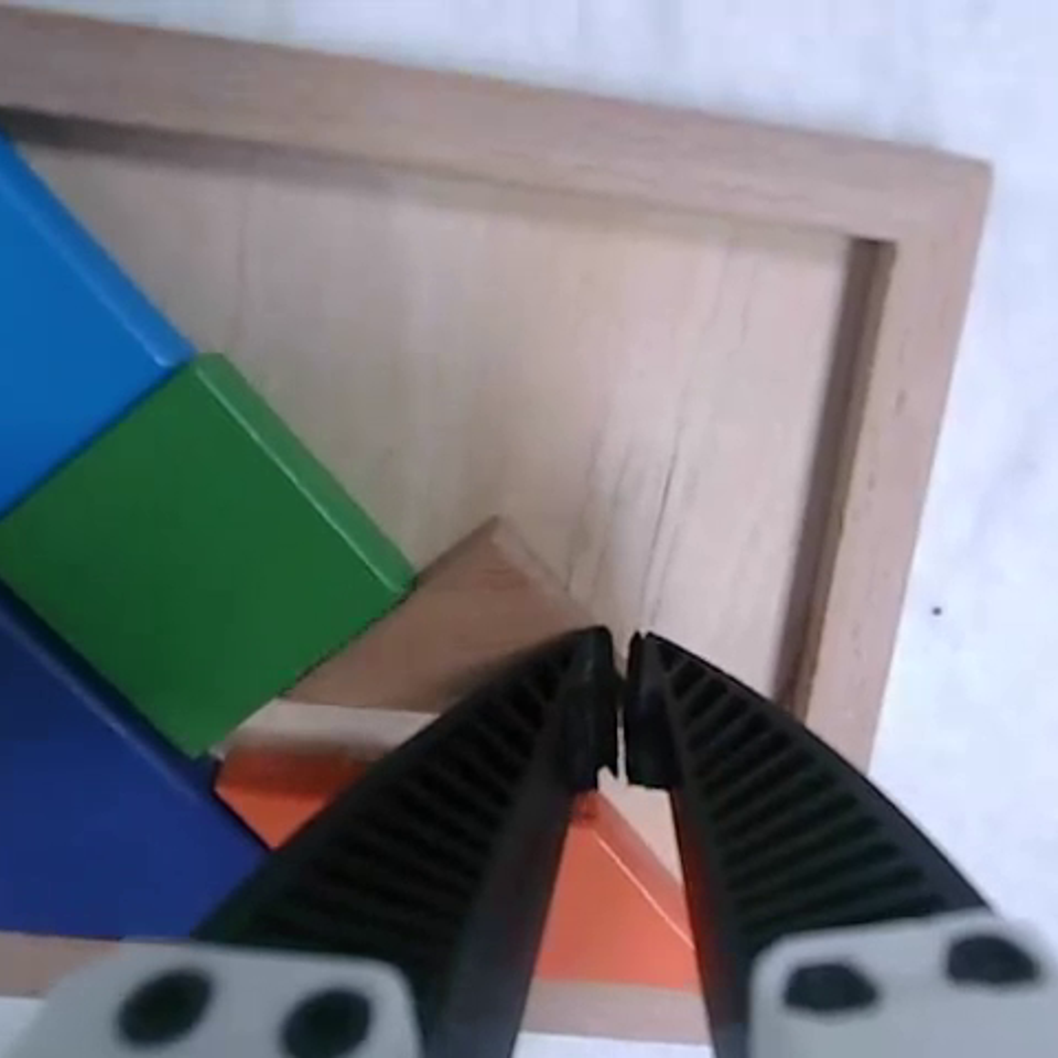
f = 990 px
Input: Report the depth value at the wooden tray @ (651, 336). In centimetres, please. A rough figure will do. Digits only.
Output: 12
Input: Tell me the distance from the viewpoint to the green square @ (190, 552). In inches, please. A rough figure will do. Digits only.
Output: 4
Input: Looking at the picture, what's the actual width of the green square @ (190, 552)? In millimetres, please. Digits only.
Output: 35
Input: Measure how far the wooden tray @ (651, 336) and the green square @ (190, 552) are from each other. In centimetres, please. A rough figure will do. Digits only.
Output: 6
